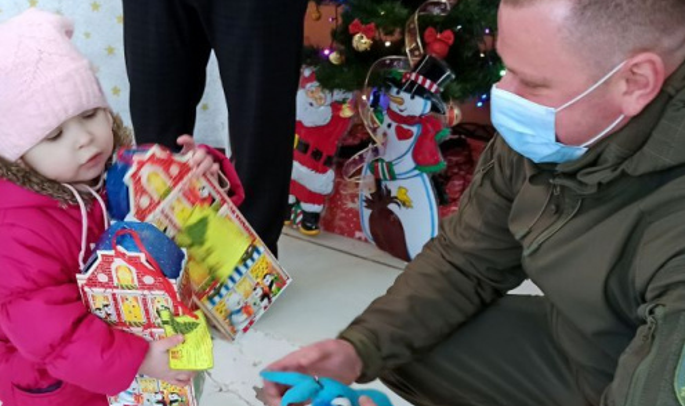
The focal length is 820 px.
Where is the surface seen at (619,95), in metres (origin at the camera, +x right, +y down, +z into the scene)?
(0.34, -0.13, 1.00)

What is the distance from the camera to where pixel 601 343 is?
1.13 m

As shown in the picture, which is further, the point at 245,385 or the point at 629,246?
the point at 245,385

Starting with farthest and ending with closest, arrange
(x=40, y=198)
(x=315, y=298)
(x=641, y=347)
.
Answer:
(x=315, y=298) → (x=40, y=198) → (x=641, y=347)

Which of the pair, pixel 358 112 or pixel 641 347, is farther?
pixel 358 112

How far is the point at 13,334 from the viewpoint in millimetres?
1160

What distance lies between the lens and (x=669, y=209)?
0.97 m

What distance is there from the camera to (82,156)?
1191mm

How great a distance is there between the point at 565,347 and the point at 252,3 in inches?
45.3

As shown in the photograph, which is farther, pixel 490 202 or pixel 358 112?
pixel 358 112

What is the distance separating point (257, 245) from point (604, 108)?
2.82 feet

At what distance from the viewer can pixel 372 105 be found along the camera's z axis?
2.36 metres

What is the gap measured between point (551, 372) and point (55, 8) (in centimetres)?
208

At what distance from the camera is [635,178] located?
3.35ft

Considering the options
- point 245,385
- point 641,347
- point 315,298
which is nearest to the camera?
point 641,347

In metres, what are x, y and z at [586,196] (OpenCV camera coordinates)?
(0.33, -0.01, 1.09)

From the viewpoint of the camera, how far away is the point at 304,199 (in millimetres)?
2626

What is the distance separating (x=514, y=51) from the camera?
1058 millimetres

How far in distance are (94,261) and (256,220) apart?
3.55 feet

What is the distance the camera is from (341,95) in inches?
96.3

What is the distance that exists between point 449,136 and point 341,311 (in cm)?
68

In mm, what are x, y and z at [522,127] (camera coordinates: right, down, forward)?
(245, -102, 1101)

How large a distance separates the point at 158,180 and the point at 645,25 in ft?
2.31
